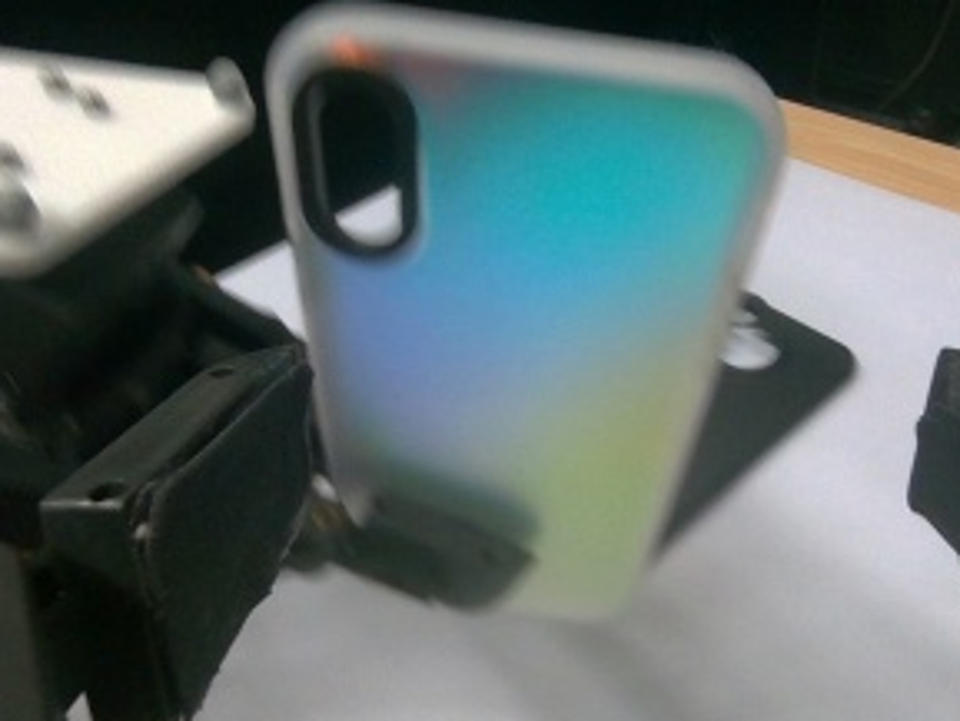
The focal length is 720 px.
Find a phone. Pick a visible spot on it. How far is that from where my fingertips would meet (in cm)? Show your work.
Where the fingertips would meet: pixel (593, 386), depth ≈ 11.2 cm
Phone: pixel (529, 167), depth ≈ 10.0 cm
Ahead = object depth - fingertip depth = 10.0 - 11.2 = -1.2 cm
Right of the fingertips ≈ -1.0 cm
Down from the fingertips ≈ -3.1 cm
Distance = √(ahead² + right² + down²) = √((-1.2)² + (-1.0)² + (-3.1)²) = 3.5 cm
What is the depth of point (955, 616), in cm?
24.7
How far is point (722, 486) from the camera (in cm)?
29.6
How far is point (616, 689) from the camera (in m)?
0.250
